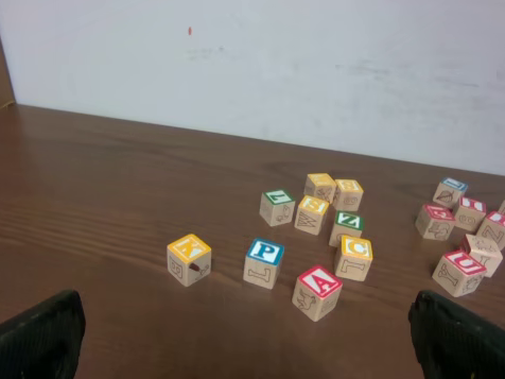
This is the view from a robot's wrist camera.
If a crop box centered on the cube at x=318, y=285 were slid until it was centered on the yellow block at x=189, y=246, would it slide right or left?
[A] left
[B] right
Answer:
[A]
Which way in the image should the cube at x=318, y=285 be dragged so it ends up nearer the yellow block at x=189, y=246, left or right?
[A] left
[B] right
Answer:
[A]
